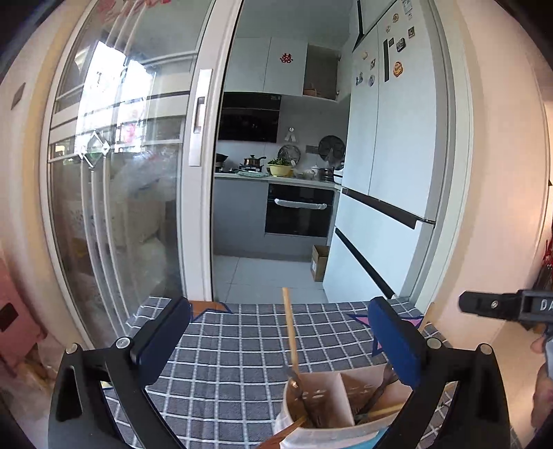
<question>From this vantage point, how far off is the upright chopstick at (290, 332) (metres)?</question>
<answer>The distance from the camera to the upright chopstick at (290, 332) is 0.211 metres.</answer>
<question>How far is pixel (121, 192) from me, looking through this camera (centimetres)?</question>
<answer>Looking through the camera, pixel (121, 192) is about 43.7 centimetres away.</answer>
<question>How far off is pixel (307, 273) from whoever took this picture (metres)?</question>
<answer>From where the picture was taken, pixel (307, 273) is about 1.894 metres away.</answer>
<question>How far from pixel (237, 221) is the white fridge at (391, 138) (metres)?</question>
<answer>Taking depth into account, the white fridge at (391, 138) and pixel (237, 221) are 1.483 metres apart.</answer>
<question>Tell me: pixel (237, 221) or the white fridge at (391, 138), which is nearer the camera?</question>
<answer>Of pixel (237, 221) and the white fridge at (391, 138), the camera is closer to the white fridge at (391, 138).</answer>
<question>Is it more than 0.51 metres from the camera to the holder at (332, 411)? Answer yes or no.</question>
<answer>no</answer>
